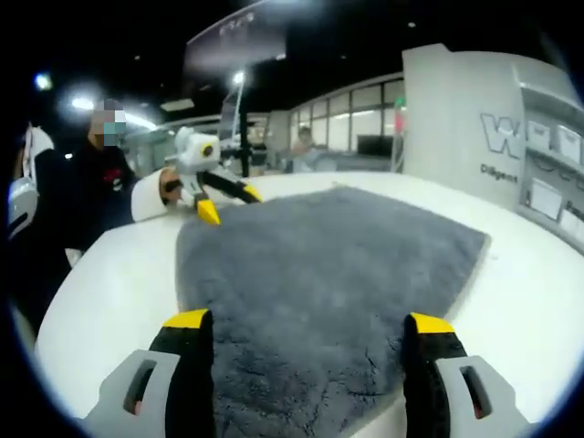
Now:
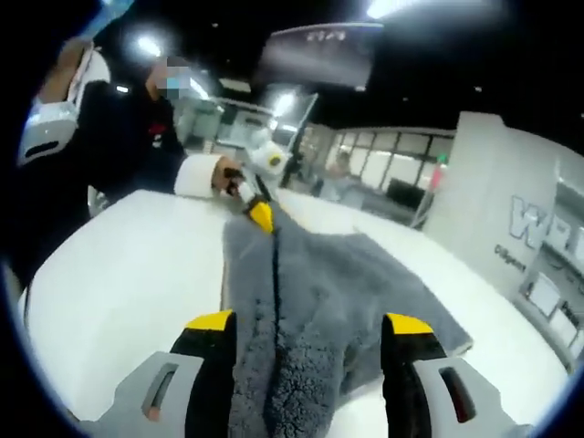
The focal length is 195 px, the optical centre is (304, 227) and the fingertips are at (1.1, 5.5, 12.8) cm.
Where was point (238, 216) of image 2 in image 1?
[192, 219]
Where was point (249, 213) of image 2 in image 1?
[198, 213]
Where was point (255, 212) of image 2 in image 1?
[199, 210]
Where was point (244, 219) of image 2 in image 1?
[196, 217]
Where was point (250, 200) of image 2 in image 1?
[193, 202]
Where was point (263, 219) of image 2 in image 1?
[205, 214]
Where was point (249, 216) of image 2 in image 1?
[199, 216]
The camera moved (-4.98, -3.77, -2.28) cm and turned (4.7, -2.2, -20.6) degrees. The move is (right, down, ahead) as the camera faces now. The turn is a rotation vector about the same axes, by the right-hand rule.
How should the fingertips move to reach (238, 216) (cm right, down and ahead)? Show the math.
In image 1: (192, 219)
Lens distortion: too large to triangulate
Depth ≈ 34.0 cm
Right of the camera ≈ -12.0 cm
Down from the camera ≈ -1.9 cm
From the fingertips = (right, down, depth) − fingertips = (-12.0, -1.9, 34.0) − (1.1, 5.5, 12.8) = (-13.1, -7.4, 21.2) cm
Would the fingertips close on that exact spot? no
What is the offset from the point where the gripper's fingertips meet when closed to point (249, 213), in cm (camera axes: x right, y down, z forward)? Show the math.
In image 1: (198, 213)
Lens distortion: too large to triangulate
Depth ≈ 32.9 cm
Right of the camera ≈ -9.5 cm
Down from the camera ≈ -2.3 cm
From the fingertips = (right, down, depth) − fingertips = (-9.5, -2.3, 32.9) − (1.1, 5.5, 12.8) = (-10.6, -7.8, 20.1) cm
Would the fingertips close on that exact spot? no
